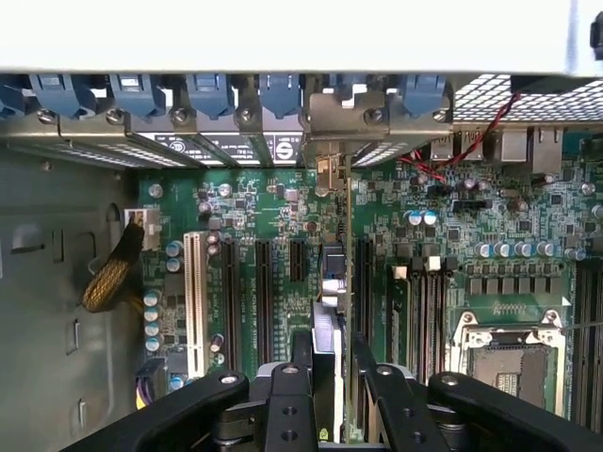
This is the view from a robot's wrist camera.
I want to know how far the spot at pixel (334, 330) is from the camera. Give it in centimeters. Roughly is fine. Say it as you would aloud. -> Fourteen centimetres
How much distance separates the camera from the spot at pixel (437, 262), in centimeters? Roughly is fine. Say it as you would aloud. -> Twenty-one centimetres
Estimate how far from the lens the spot at pixel (512, 398) is. Give it in centimeters. Roughly is fine. Say it as you would aloud. -> Nine centimetres
Depth estimate for the spot at pixel (308, 341), please. Give it in centimeters. Roughly is fine. Say it as you would aloud. -> Fourteen centimetres
what depth is the spot at pixel (197, 206) at
Give it in centimeters. Roughly is fine. Say it as you would aloud. -> Twenty-two centimetres
Estimate depth: the spot at pixel (68, 178). Give it in centimeters. Roughly is fine. Say it as you would aloud. -> Sixteen centimetres
